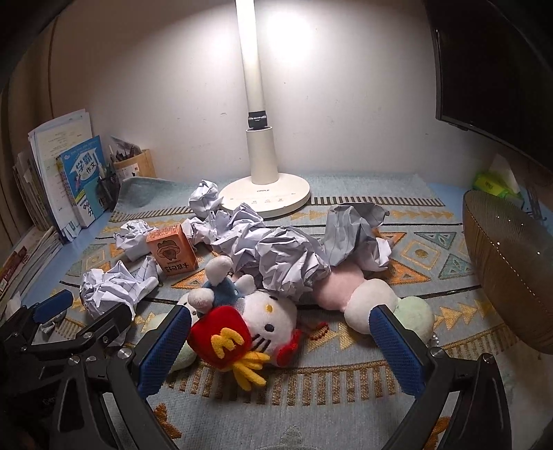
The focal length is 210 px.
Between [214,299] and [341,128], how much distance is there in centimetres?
38.5

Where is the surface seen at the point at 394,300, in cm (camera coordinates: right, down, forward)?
(9.0, 4.3, 14.5)

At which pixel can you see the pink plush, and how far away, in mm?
(338, 287), 166 mm

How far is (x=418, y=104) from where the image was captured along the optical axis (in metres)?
0.294

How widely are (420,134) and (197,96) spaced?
0.472 metres

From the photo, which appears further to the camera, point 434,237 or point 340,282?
point 434,237

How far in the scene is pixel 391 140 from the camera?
355mm

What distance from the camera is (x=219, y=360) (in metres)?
0.111

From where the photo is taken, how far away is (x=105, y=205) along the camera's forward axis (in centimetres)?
43.8

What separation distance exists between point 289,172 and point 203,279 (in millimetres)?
295

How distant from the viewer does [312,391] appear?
0.123 metres

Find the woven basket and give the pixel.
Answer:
(507, 266)

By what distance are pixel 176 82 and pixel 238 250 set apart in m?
0.413

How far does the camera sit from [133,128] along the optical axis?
1.201 feet

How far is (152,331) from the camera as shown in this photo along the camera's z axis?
0.080m

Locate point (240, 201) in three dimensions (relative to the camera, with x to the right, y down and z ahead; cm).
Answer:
(-6.0, -6.8, 32.3)

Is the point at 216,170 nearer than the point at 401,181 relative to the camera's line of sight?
No

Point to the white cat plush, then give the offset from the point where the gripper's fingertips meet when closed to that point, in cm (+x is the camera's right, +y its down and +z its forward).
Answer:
(265, 319), offset (-1.0, 1.1, 0.4)

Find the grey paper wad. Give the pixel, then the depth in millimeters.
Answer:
(287,260), 146 millimeters

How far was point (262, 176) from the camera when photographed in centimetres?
36.1

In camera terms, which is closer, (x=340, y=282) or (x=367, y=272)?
(x=340, y=282)
